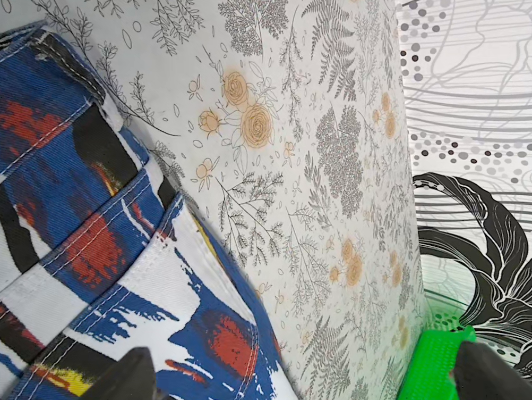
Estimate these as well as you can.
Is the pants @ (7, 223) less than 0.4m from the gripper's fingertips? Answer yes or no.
yes

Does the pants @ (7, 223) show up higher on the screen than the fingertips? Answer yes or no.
yes

